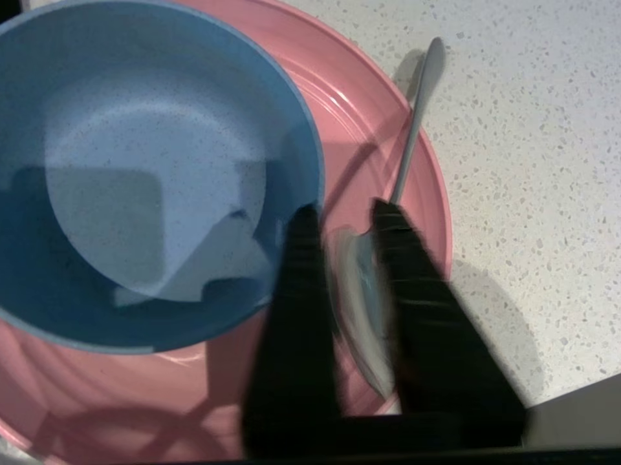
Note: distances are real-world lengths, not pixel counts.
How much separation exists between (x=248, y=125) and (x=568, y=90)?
0.680 ft

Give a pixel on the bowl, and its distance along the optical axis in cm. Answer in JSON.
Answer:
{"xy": [116, 174], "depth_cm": 17.5}

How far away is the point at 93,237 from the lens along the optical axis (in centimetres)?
16.9

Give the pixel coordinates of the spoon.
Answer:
(363,274)

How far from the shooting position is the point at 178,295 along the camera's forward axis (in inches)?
6.83

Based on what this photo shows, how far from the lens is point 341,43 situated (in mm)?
190

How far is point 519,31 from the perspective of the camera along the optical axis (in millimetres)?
257

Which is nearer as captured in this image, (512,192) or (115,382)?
(115,382)

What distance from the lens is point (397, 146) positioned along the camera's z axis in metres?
0.20

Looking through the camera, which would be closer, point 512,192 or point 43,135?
point 43,135

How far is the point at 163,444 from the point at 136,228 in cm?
8.7

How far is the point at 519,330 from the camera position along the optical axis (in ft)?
0.72

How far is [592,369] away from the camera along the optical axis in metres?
0.23

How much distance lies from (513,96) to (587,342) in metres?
0.15

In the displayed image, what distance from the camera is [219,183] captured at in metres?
0.18

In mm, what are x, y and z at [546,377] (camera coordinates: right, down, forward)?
(125, 77, 219)

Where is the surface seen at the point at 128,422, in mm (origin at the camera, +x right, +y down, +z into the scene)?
(-71, 74, 163)

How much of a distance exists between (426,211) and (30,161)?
6.58 inches
